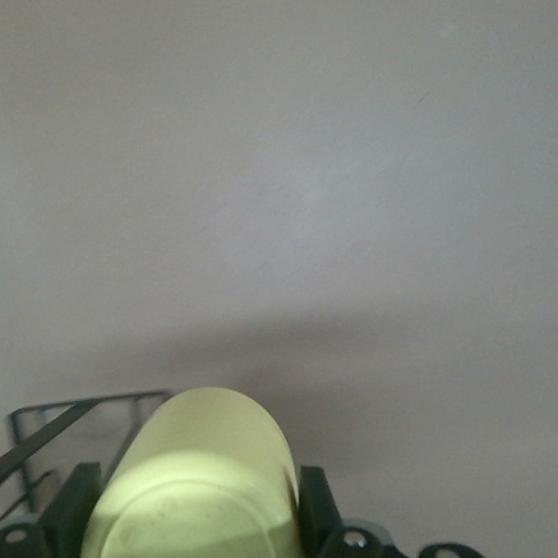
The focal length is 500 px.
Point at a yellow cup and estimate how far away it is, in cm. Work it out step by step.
Position in the image: (190, 533)
Endpoints: (98, 500), (295, 500)
Size in pixels = 295 - 98 = 197 px
Actual size ~ 5.3 cm
Depth = focal length * actual size / size in pixels = 500 * 5.3 / 197 = 13.5 cm
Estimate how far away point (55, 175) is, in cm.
37.8
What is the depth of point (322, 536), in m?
0.117
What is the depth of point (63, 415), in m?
0.346
